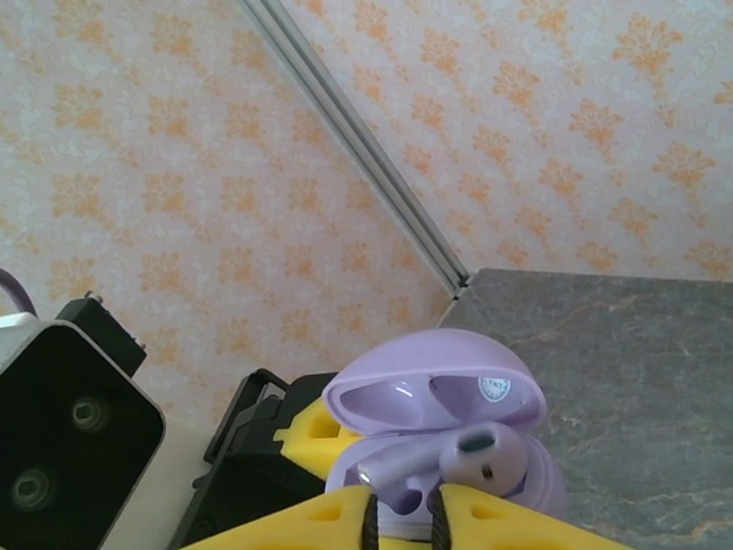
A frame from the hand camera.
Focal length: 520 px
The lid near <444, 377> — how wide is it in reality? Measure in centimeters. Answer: ~2.2 centimeters.
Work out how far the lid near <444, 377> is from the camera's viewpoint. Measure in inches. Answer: ~4.1 inches.
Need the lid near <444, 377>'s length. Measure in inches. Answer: ~1.7 inches.
